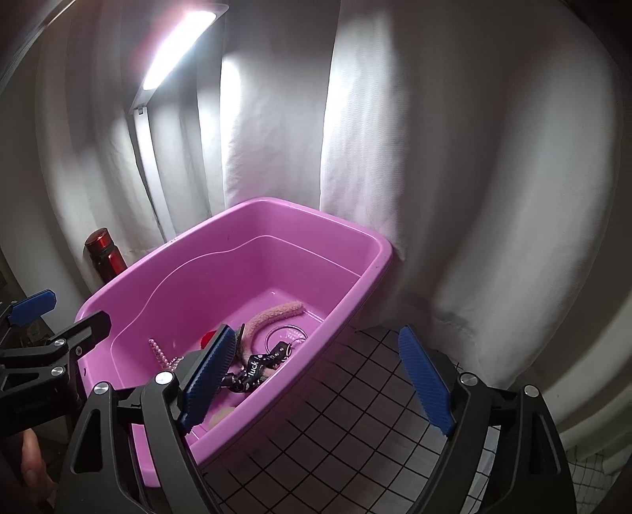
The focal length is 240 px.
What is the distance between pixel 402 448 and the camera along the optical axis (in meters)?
0.25

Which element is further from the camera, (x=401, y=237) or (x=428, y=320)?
(x=428, y=320)

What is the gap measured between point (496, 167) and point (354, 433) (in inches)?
14.90

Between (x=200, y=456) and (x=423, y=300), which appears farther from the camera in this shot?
(x=423, y=300)

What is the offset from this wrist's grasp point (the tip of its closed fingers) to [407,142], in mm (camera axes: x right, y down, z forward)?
(87, -161, 73)

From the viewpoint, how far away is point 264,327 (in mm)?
408

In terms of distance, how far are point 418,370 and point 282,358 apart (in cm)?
30.3

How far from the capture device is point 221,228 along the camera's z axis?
0.34 metres

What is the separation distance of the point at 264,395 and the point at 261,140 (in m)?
0.33

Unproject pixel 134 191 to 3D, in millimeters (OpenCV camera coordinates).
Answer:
(-387, -165, 389)

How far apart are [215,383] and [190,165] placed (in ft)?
1.83

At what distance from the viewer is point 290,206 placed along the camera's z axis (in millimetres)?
356

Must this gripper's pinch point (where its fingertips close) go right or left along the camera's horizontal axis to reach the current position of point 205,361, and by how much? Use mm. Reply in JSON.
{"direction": "left", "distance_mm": 43}

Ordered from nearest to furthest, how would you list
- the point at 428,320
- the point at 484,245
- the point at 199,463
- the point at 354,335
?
1. the point at 199,463
2. the point at 484,245
3. the point at 428,320
4. the point at 354,335

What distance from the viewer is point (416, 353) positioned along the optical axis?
3.55 inches

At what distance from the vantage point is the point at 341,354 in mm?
375

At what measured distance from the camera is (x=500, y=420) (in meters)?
0.05

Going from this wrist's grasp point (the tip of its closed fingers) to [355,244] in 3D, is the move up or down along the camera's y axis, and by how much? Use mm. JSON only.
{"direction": "up", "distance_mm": 69}

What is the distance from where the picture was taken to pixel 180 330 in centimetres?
33.6

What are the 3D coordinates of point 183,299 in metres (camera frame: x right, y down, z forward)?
(-0.202, 0.044, 0.328)

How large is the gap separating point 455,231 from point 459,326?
0.15 m

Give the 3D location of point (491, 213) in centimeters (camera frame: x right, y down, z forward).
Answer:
(21.0, -6.7, 23.3)

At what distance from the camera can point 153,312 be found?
0.944ft

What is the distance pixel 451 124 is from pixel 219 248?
35.8 centimetres

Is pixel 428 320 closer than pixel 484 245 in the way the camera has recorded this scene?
No

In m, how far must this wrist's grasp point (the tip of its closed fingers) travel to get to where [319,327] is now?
0.06

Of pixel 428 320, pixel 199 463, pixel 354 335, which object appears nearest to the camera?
pixel 199 463
